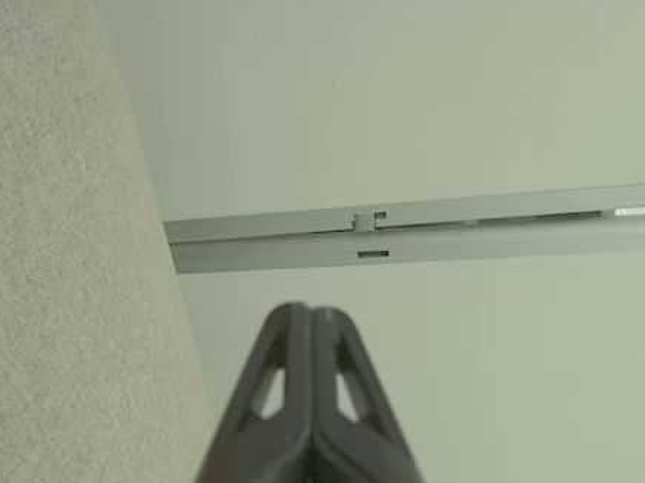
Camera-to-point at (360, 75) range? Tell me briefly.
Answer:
I'd say 69.4 centimetres.
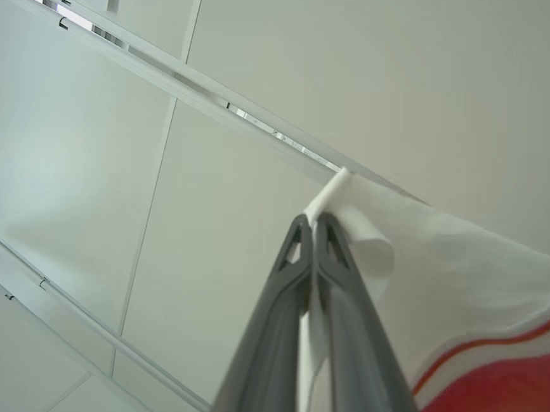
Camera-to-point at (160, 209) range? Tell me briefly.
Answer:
I'd say 92.8 centimetres.
